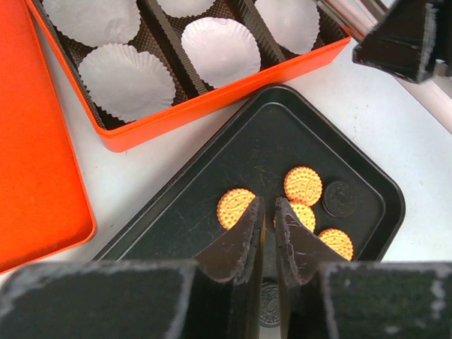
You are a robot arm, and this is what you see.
<question>Between the orange cookie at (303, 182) and the orange lid, which sits closer to the robot's fingertips?</question>
<answer>orange cookie</answer>
<question>Of the black tray at (276, 137) and the orange box at (122, 137), which is farther away from the fingertips on the gripper?</question>
<answer>black tray</answer>
